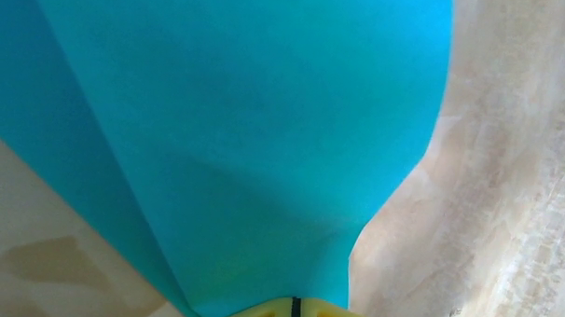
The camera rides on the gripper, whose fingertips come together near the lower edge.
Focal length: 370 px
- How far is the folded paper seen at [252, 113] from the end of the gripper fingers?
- ~5.3 cm.
